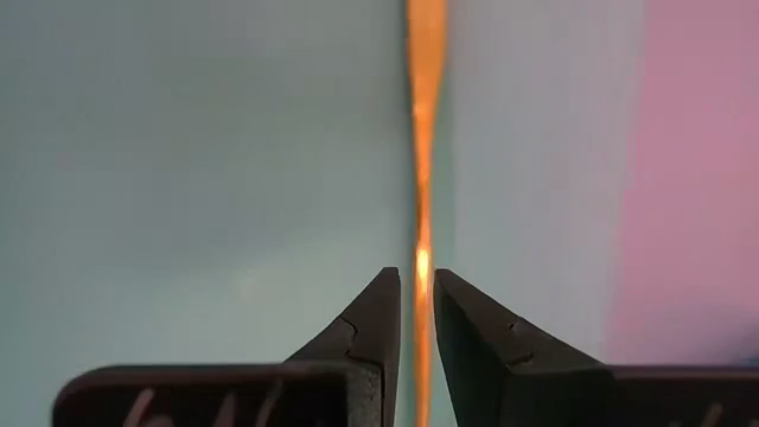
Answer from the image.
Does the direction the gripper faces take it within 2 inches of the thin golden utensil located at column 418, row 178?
yes
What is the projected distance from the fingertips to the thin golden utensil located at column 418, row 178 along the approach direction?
The thin golden utensil located at column 418, row 178 lies ahead of the gripper tips, along the gripper axis, by 1.9 inches.
